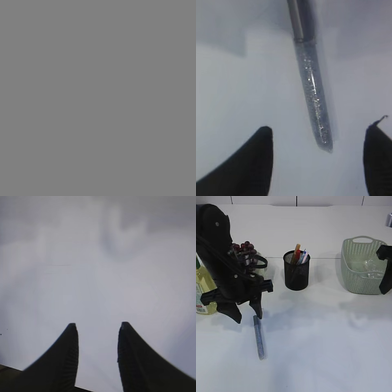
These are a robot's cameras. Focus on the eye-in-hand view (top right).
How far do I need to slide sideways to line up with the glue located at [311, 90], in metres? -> 0.005 m to the left
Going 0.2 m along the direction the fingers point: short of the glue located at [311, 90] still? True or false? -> false
